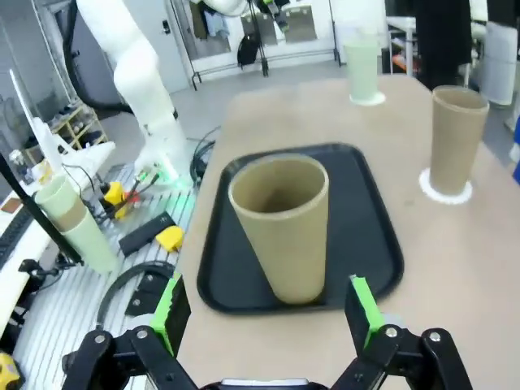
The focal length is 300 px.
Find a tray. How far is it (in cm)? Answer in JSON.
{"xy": [363, 248], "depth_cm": 37.0}
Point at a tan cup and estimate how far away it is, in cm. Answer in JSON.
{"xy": [279, 192], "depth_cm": 30.0}
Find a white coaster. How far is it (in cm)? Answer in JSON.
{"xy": [448, 199], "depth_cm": 39.8}
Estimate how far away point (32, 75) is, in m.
2.303
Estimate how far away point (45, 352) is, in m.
0.473
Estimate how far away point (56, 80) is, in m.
2.741
